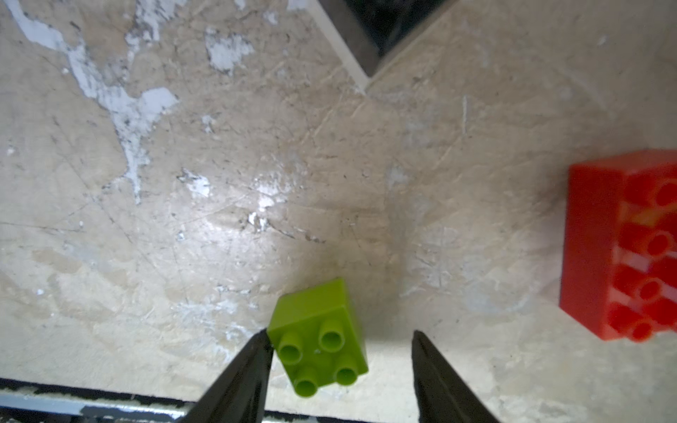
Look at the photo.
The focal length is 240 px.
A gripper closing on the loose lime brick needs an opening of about 0.031 m.
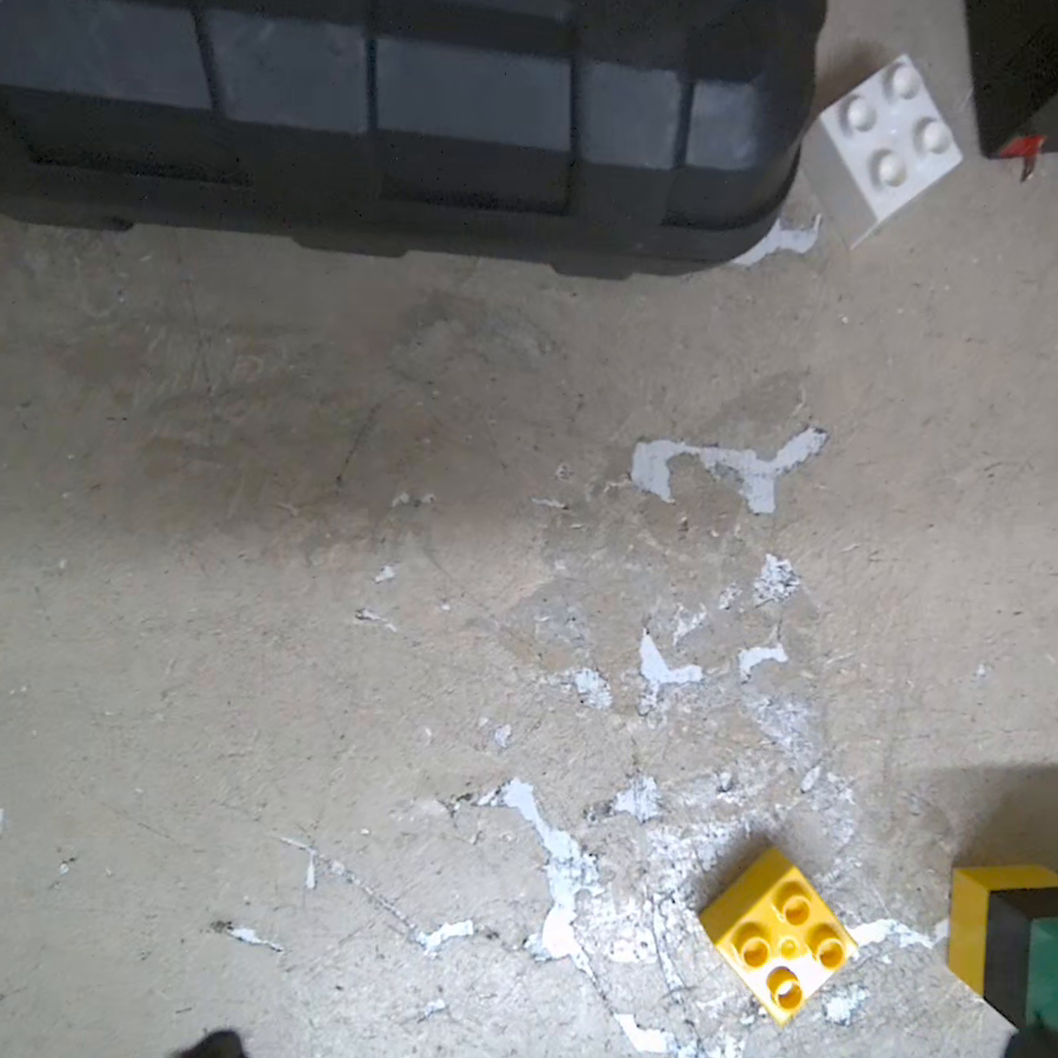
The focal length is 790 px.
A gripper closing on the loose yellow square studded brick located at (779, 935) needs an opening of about 0.031 m.
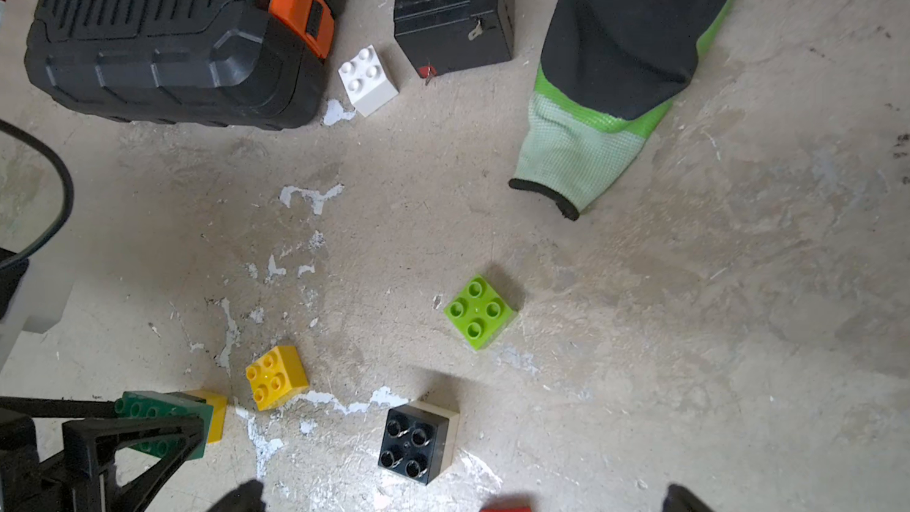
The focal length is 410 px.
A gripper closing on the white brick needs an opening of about 0.031 m.
